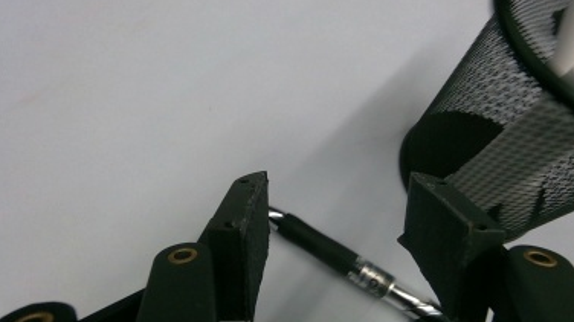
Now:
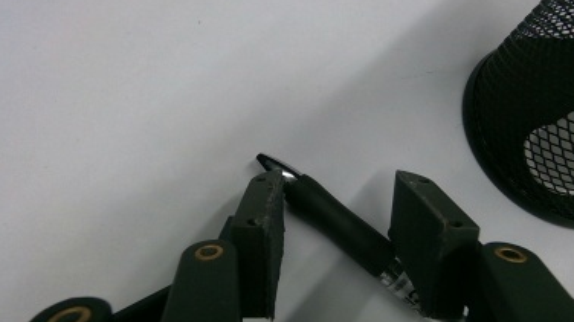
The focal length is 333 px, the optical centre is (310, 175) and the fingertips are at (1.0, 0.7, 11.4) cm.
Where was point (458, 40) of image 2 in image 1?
[394, 114]
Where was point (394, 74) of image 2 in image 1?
[349, 140]
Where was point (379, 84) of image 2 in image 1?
[339, 148]
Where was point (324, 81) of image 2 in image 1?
[299, 147]
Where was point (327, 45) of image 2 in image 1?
[301, 121]
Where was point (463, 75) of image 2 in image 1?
[398, 139]
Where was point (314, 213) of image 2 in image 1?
[296, 237]
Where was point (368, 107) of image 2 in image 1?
[332, 164]
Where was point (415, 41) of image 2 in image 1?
[364, 117]
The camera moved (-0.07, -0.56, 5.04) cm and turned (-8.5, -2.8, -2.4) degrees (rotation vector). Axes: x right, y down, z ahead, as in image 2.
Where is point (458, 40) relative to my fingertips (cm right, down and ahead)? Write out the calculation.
In image 1: (394, 114)
Lens distortion: small
With the camera's turn undone = (394, 114) rotated by (8.5, 2.8, 2.4) degrees = (419, 64)
Parallax in x = 419 - 458 = -39 px
Pixels from centre = 419 - 310 = 109 px
Depth = (focal length · move right - pixels from centre · move ahead) / parallax = (333 · (-0.07) - 109 · 5.04) / (-39) = (-23.31 - 549.36) / (-39) = -572.67 / (-39) = 14.7 cm
Right of the camera = (x - centre x) · depth / focal length = (458 - 310) · 14.7 / 333 = 6.5 cm
Down from the camera = (y - centre y) · depth / focal length = (40 - 175) · 14.7 / 333 = -6.0 cm
From the fingertips = (right, down, depth) - fingertips = (6.5, -6.0, 14.7) - (1.0, 0.7, 11.4) = (5.5, -6.7, 3.3) cm
Between the fingers? no
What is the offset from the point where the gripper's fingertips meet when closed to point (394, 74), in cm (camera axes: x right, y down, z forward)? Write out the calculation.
In image 1: (349, 140)
Lens distortion: small
With the camera's turn undone = (349, 140) rotated by (8.5, 2.8, 2.4) degrees = (369, 91)
Parallax in x = 369 - 394 = -25 px
Pixels from centre = 369 - 310 = 59 px
Depth = (focal length · move right - pixels from centre · move ahead) / parallax = (333 · (-0.07) - 59 · 5.04) / (-25) = (-23.31 - 297.36) / (-25) = -320.67 / (-25) = 12.8 cm
Right of the camera = (x - centre x) · depth / focal length = (394 - 310) · 12.8 / 333 = 3.2 cm
Down from the camera = (y - centre y) · depth / focal length = (74 - 175) · 12.8 / 333 = -3.9 cm
From the fingertips = (right, down, depth) - fingertips = (3.2, -3.9, 12.8) - (1.0, 0.7, 11.4) = (2.2, -4.6, 1.4) cm
Between the fingers? no
